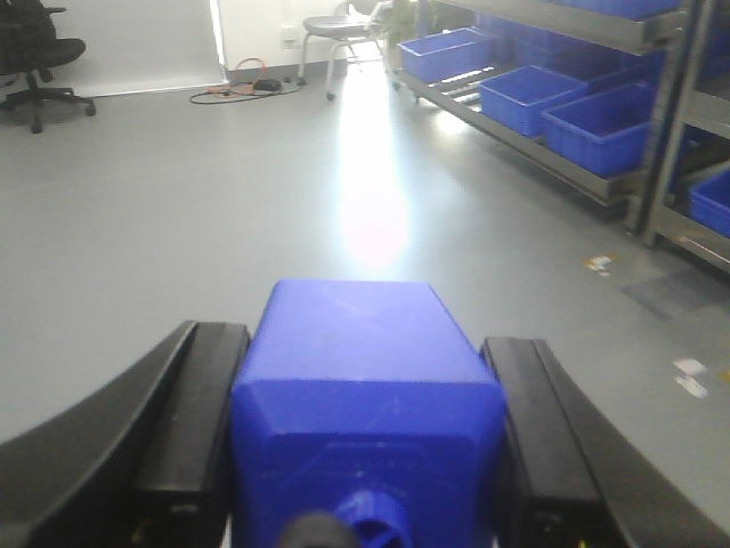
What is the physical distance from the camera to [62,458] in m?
0.07

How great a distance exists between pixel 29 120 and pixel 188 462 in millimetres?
3858

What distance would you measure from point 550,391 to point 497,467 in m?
0.02

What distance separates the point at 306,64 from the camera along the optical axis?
12.977 ft

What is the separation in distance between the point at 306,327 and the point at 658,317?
1839 mm

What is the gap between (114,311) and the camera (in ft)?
5.85

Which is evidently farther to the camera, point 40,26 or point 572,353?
point 40,26

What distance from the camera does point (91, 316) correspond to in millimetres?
1755

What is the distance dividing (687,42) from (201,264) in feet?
5.60

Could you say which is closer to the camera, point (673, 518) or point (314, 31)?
point (673, 518)

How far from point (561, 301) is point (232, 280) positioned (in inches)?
42.20

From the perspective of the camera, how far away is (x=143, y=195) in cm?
248.6

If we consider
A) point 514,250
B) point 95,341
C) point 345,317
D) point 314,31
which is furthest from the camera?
point 314,31

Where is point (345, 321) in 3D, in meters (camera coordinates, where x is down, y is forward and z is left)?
(0.014, 0.111, 0.001)

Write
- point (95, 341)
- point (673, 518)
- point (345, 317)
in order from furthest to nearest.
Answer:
point (95, 341), point (345, 317), point (673, 518)

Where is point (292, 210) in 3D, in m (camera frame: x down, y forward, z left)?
(-0.156, 2.349, 0.246)

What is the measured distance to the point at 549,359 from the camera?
4.10 inches

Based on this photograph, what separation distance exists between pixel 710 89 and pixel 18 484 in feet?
6.69

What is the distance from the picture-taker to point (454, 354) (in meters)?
0.10

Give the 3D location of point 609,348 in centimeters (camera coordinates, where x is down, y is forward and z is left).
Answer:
(28.0, 157.8, -71.8)

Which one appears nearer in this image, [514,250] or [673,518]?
[673,518]

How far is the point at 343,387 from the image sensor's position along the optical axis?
8.6 centimetres

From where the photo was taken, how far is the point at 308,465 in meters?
0.08
